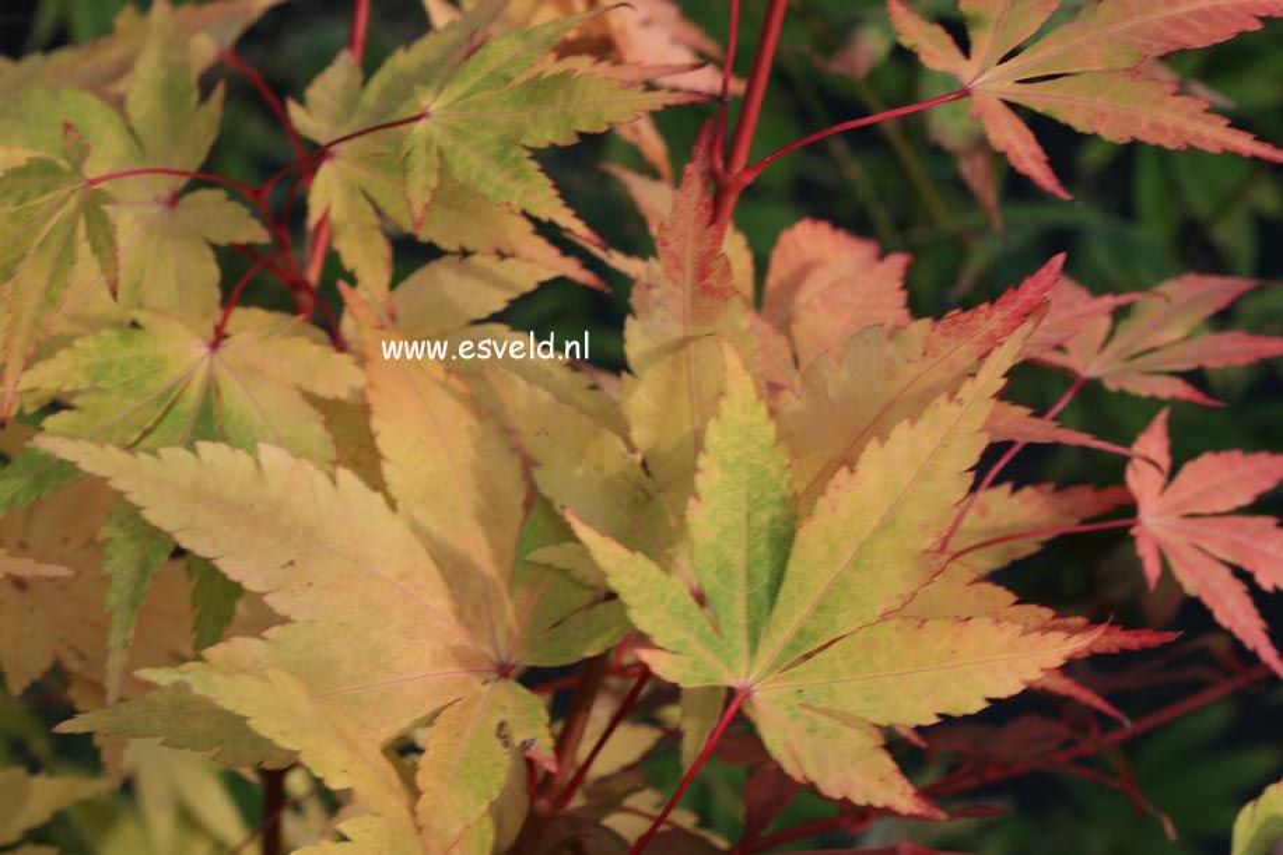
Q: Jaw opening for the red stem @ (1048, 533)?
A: 1 mm.
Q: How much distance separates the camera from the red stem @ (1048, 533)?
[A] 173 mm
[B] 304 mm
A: B
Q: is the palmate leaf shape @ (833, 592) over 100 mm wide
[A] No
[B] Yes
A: A
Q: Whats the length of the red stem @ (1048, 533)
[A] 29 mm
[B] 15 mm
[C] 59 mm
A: A
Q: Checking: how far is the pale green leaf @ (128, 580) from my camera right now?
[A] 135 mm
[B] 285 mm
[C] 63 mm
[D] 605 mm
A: B
